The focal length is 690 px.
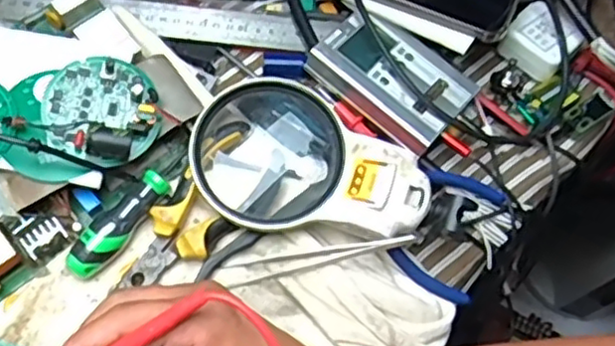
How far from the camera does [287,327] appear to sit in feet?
1.359

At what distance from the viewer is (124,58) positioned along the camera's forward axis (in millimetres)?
438

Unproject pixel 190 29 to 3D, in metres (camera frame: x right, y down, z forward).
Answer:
(-0.087, -0.106, 0.498)

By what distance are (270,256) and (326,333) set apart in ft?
0.187

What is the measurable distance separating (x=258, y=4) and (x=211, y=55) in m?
0.063

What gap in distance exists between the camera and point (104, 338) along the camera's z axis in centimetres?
33.5

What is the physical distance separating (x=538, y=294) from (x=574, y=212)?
309 millimetres

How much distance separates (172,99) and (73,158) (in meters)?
0.075

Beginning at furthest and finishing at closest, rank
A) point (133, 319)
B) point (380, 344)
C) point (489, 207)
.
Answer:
point (489, 207) > point (380, 344) > point (133, 319)

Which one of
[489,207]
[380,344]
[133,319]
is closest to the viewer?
[133,319]

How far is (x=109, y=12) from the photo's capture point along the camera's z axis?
0.458 m

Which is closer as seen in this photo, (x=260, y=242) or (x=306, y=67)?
(x=260, y=242)

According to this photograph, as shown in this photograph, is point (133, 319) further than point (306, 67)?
No

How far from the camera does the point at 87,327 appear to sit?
0.336m

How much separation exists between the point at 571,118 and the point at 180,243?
0.292 meters

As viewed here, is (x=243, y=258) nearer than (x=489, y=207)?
Yes

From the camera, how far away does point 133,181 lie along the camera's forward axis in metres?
0.432

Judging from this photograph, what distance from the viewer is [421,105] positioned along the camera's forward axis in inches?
18.31

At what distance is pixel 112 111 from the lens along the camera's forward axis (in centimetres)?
42.0

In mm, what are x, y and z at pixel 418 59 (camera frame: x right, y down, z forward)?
(77, -79, 482)

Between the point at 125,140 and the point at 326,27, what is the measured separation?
188 mm

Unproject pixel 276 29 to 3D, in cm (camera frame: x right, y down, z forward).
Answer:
(-2.3, -10.7, 50.9)

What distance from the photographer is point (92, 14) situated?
0.468m
